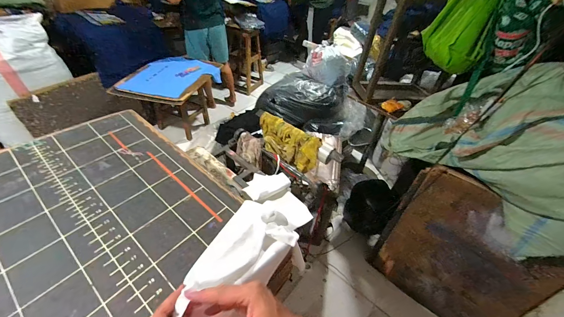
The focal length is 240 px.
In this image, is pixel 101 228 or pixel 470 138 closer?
pixel 101 228

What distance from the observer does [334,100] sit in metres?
1.69

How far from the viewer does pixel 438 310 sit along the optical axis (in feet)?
4.39

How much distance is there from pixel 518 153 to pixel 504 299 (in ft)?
2.65

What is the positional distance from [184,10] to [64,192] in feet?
7.02

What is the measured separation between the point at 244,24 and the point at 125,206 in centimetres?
247.5

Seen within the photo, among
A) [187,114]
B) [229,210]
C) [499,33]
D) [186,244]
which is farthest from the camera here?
[187,114]

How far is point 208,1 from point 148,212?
7.166 ft

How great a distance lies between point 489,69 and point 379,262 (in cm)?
116.9

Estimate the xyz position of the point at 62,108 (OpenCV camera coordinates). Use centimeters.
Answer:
(-163.5, -37.4, 178.6)

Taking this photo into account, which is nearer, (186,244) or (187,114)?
(186,244)

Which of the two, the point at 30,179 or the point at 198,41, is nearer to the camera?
the point at 30,179

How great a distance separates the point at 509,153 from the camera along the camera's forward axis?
2.629 ft

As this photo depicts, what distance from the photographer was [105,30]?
2027 millimetres

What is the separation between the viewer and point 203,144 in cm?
192.9

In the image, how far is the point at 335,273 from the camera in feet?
4.86

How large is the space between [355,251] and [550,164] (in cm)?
106.3

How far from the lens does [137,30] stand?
2199 millimetres

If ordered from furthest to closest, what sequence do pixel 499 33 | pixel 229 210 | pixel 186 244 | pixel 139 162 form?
1. pixel 499 33
2. pixel 139 162
3. pixel 229 210
4. pixel 186 244

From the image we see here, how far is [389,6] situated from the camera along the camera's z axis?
3.978 ft

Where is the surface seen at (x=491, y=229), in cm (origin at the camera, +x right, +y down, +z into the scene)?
(90.7, 30.9, 104.0)

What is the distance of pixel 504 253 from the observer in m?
1.04

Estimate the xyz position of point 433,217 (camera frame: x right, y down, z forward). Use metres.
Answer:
(0.761, 0.294, 1.203)
